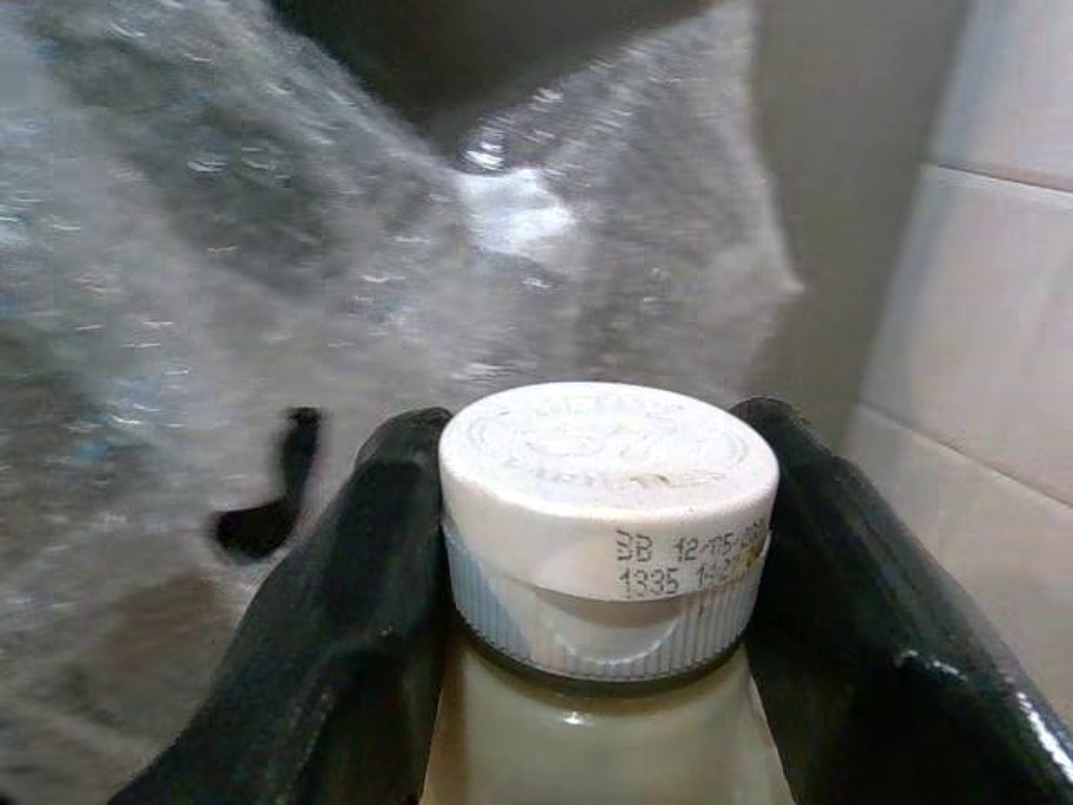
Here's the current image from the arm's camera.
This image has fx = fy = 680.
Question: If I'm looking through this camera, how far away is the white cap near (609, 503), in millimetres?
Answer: 60 millimetres

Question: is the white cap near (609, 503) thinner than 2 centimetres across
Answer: No

